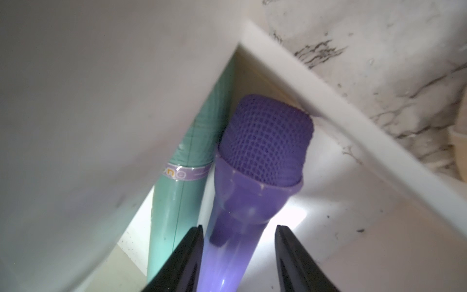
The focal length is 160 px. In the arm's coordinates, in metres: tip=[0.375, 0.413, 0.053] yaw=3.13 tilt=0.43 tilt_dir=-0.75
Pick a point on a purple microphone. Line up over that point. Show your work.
Purple microphone: at (261, 151)
Spot straight below the gripper: (235, 238)
Error right in the picture ≈ 0.014 m
Error up in the picture ≈ 0.051 m
Picture right, in the arm's axes = (cos(yaw), sin(yaw)) = (cos(3.13), sin(3.13)) = (-1.000, 0.012)
Picture up, in the arm's axes = (-sin(yaw), cos(yaw)) = (-0.012, -1.000)
Move = error right × picture right + error up × picture up = 0.014 × (-1.000, 0.012) + 0.051 × (-0.012, -1.000) = (-0.015, -0.051) m
Target = tip + move = (0.375, 0.413) + (-0.015, -0.051) = (0.360, 0.362) m
Distance to move = √((-0.015)² + (-0.051)²) = 0.053 m
Already lined up (within 0.02 m)? 0.053 ≥ 0.02, so no
